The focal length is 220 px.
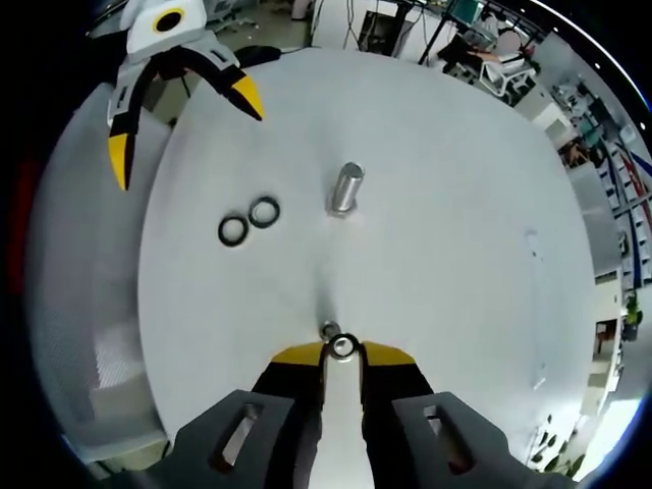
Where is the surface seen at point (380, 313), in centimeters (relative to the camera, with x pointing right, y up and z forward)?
(4.5, -6.4, 20.4)

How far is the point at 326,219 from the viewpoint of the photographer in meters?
0.221

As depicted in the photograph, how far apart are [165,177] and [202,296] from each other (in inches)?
6.58

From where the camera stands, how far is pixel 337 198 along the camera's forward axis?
197 millimetres

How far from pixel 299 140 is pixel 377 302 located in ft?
0.688

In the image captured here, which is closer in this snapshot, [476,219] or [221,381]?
[221,381]

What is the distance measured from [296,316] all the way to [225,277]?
0.080 metres

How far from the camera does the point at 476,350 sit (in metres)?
0.208

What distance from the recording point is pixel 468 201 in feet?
0.850

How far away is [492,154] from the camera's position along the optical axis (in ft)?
0.999

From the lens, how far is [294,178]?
227 mm

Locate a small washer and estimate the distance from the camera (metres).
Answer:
[344,345], 0.118 metres

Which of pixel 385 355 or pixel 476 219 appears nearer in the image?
pixel 385 355

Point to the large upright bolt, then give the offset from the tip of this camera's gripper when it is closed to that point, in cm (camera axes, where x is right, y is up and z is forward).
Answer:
(346,188), offset (0.6, 11.2, 5.1)

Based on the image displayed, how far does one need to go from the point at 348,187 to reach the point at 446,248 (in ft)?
0.474

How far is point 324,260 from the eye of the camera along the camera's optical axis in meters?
0.210

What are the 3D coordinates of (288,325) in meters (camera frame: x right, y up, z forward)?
(-0.043, -0.072, 0.190)

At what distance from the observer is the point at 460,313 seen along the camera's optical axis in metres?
0.217

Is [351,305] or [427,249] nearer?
[351,305]
